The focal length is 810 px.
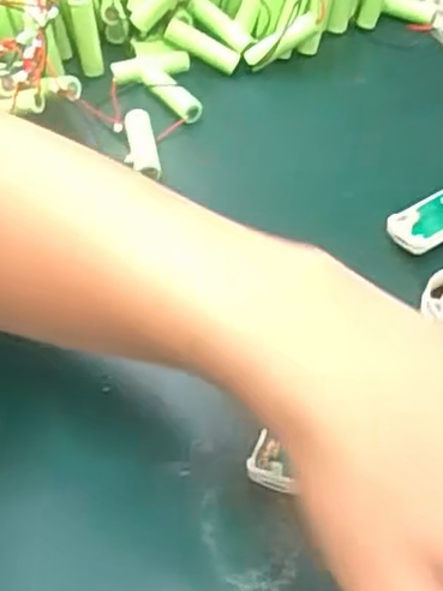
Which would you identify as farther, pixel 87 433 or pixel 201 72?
pixel 201 72

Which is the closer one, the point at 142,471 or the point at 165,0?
the point at 142,471

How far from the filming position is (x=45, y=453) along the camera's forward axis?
13.23 inches

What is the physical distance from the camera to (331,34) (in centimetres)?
54.1

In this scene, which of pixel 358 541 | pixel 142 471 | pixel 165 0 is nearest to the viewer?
pixel 358 541

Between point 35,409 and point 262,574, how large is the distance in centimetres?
12.2

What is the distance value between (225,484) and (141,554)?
0.040 metres

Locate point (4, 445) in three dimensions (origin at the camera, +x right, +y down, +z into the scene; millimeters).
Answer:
(-89, 61, 341)

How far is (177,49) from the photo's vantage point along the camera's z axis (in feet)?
1.668

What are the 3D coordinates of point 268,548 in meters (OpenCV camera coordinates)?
(0.017, 0.091, 0.300)

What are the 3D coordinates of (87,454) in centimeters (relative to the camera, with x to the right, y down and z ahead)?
(-5.4, 6.4, 33.4)

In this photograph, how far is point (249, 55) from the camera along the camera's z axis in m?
0.508

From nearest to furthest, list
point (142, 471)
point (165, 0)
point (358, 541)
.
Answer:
point (358, 541)
point (142, 471)
point (165, 0)

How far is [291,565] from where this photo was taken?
0.972ft

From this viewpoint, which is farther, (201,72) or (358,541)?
(201,72)

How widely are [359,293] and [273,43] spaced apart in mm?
301

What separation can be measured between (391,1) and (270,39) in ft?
0.380

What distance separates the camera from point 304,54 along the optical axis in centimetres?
52.5

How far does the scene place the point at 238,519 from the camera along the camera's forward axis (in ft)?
1.007

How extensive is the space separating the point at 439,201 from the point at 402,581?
241 millimetres

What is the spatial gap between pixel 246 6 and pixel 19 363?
0.912 feet

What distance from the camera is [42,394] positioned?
360 millimetres

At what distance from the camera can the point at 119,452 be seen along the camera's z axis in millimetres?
334
